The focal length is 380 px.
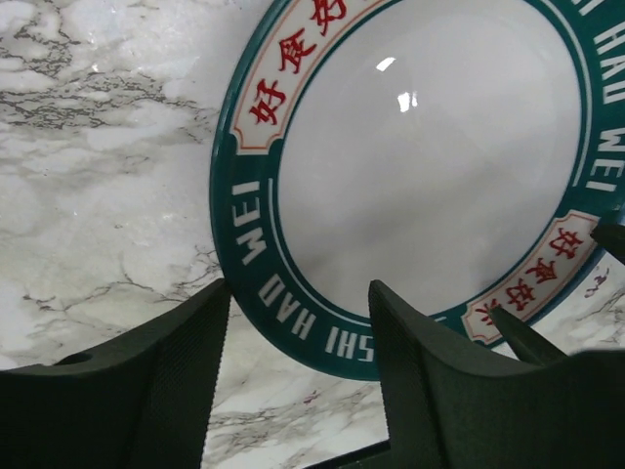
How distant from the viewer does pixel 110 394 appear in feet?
0.207

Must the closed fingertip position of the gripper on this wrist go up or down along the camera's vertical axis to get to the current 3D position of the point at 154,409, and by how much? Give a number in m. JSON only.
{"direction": "down", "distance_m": 0.017}

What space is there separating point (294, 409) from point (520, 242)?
0.188 meters

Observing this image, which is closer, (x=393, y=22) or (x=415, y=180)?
(x=393, y=22)

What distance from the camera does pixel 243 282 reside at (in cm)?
14.3

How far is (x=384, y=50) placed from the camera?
0.145 meters

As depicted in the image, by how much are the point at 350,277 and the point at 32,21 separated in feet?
0.551

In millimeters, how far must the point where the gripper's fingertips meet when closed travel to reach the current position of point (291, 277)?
13

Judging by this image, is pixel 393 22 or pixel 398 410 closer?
pixel 398 410

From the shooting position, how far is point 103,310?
212mm

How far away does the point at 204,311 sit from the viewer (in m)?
0.114

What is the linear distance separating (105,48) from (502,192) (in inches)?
7.52

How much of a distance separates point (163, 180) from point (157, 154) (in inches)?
0.50

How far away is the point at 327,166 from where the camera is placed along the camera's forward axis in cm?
16.0

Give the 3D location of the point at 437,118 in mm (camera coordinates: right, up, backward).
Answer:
(53, 52, -166)

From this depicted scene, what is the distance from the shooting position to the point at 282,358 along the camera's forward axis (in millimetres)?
250

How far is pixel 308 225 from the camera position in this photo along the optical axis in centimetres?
16.3

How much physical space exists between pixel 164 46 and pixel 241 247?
9.5 centimetres

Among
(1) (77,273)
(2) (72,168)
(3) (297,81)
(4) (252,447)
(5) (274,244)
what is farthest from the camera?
(4) (252,447)

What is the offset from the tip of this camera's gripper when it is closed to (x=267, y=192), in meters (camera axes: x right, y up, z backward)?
(-0.011, 0.036, 0.008)

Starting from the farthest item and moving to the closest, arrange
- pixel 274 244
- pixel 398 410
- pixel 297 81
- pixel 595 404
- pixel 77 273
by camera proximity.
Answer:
pixel 77 273
pixel 274 244
pixel 297 81
pixel 398 410
pixel 595 404

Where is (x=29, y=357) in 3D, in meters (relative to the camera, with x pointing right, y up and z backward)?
(-0.164, -0.068, -0.218)

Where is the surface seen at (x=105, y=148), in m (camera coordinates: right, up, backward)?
(-0.096, 0.042, -0.175)

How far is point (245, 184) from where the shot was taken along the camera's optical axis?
0.130 meters

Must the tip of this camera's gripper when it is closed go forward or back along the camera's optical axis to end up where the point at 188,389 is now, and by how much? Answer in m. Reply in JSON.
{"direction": "back", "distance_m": 0.049}

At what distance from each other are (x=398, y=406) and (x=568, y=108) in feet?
0.515

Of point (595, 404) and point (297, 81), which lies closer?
point (595, 404)
